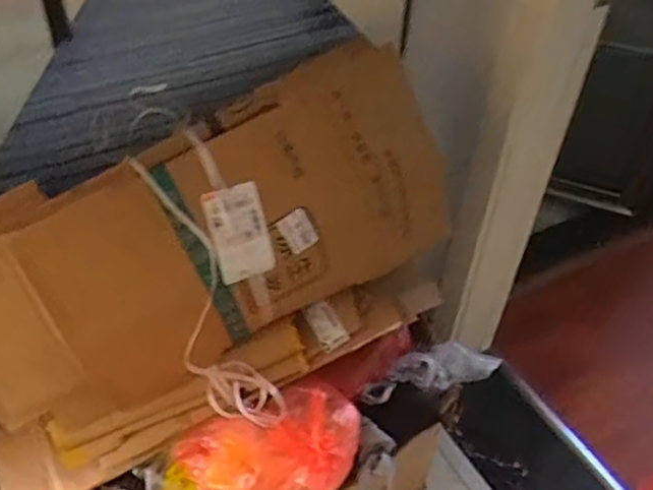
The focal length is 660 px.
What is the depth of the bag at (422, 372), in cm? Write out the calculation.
Edges: (359, 399), (500, 358)
Real span ≈ 25.7 cm
Apparent span = √((500 - 359)² + (399 - 358)²) = 147 px
Depth = focal length · real span / apparent span = 660 · 25.7 / 147 = 115.4 cm
